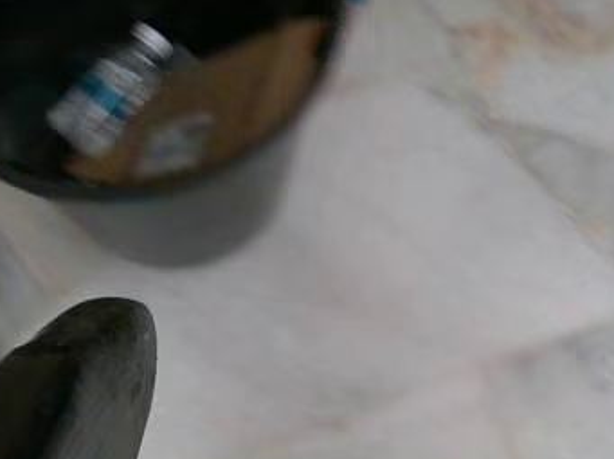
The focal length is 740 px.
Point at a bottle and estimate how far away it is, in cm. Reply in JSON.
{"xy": [98, 107], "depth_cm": 69.5}
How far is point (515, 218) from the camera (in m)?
0.724
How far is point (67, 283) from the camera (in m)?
0.713
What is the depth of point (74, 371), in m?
0.074
